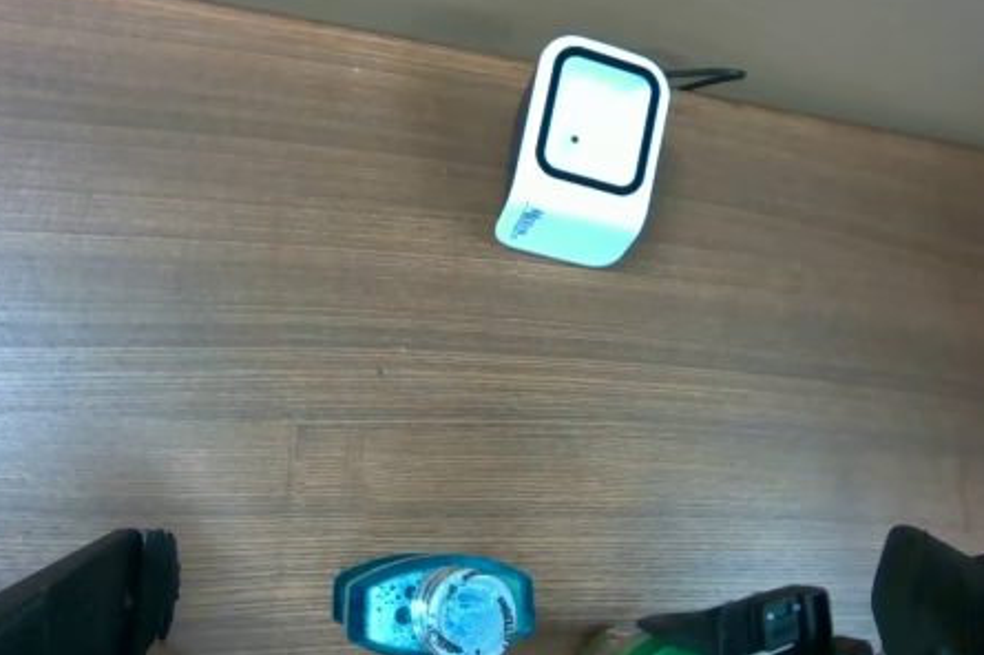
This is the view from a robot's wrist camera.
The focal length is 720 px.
Question: How much more forward travel do the fingers need to be level with the white scanner at column 589, row 136? In mm, please. A rough figure will do.
Answer: 382 millimeters

Question: Which way is the white scanner at column 589, row 136 from the fingertips, left or right, and how far? In mm, please. A rough figure will do.
Answer: right by 44 millimeters

